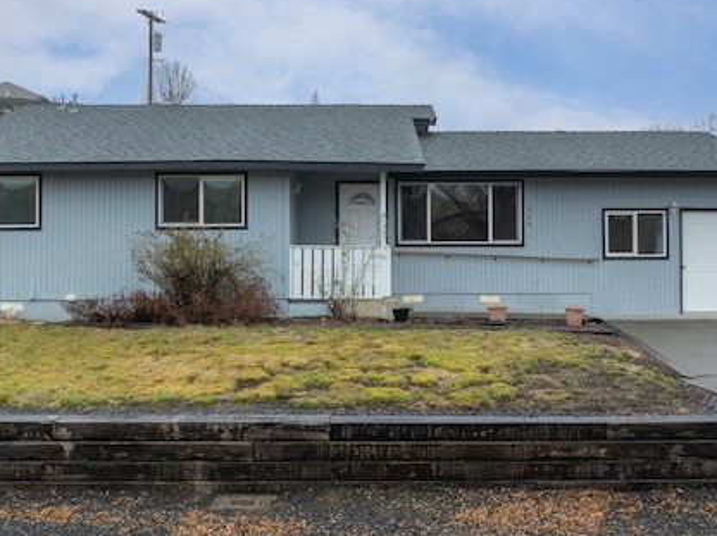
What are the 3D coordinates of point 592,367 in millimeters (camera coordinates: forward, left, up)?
(6667, -2337, -1001)

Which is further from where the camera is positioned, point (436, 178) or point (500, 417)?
point (436, 178)

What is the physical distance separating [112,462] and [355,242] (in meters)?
8.41

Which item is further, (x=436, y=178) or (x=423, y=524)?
(x=436, y=178)

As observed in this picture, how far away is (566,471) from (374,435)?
50.5 inches

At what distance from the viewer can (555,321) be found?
1092 centimetres

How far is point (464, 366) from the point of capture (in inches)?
263

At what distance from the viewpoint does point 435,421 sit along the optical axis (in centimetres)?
457

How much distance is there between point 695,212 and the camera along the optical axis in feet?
40.6

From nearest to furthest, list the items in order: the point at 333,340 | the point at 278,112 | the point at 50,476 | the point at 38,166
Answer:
the point at 50,476 < the point at 333,340 < the point at 38,166 < the point at 278,112

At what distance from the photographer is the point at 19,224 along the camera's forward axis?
11792 millimetres

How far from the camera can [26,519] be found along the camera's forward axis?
12.9ft

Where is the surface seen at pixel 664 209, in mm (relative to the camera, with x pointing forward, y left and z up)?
(12360, -5671, 1083)

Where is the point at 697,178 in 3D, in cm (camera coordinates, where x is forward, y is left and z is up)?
(1222, -621, 164)

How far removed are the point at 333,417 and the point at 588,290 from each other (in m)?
8.90

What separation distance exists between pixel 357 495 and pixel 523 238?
8.99m

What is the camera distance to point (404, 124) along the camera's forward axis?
13.6 m

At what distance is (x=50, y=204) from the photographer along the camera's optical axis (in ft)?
38.7

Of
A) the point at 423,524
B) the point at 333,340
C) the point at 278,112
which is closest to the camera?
the point at 423,524

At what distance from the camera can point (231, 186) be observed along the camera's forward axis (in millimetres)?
11669

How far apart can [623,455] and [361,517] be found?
182 centimetres

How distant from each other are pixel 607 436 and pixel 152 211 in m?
9.16

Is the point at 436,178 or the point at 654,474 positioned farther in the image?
the point at 436,178
